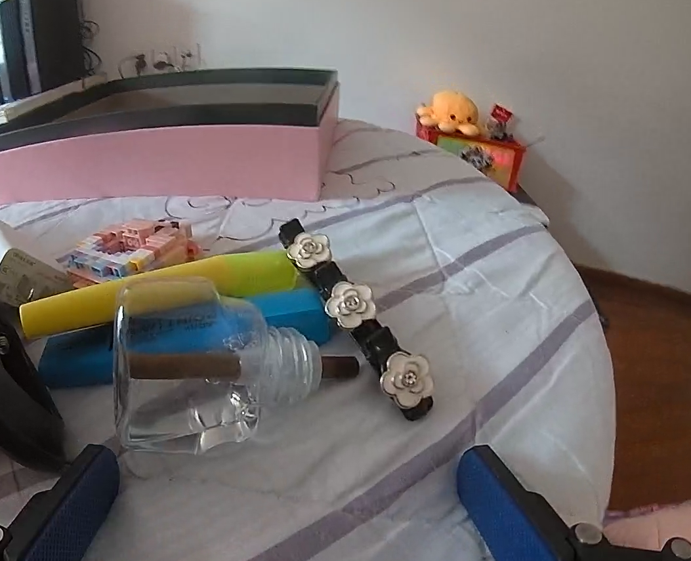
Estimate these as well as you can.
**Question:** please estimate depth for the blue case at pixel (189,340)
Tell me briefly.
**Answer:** Maybe 11.9 cm.

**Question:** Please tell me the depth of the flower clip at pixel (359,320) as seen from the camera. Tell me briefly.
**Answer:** Looks like 13.0 cm.

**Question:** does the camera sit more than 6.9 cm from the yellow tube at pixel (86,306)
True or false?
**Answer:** true

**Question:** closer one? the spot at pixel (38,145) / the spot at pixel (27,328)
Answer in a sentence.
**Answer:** That's the spot at pixel (27,328).

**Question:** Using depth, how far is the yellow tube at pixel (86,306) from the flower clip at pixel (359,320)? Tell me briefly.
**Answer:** Approximately 8.9 cm.

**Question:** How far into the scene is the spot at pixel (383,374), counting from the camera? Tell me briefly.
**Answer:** Depth: 11.8 cm.

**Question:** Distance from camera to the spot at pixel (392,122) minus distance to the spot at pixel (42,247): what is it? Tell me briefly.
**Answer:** About 114.0 cm further away.

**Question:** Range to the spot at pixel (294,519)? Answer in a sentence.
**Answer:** I'd say 8.4 cm.

